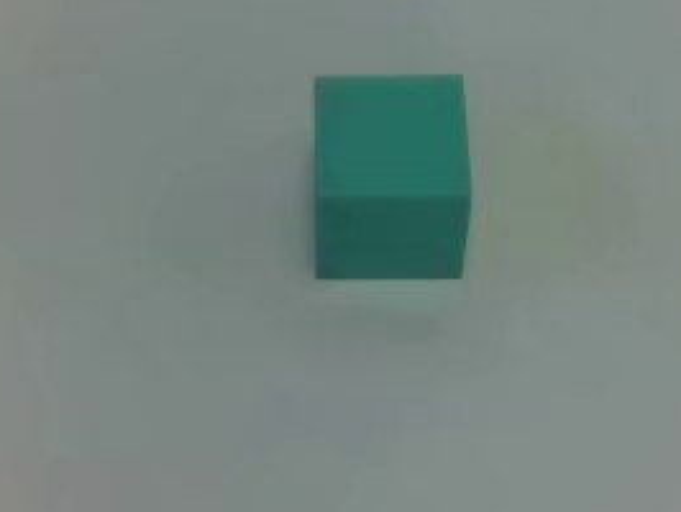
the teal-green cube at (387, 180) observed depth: 15.6 inches
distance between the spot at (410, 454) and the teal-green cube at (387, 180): 2.7 inches
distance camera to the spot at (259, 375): 16.1 inches
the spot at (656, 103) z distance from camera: 18.0 inches
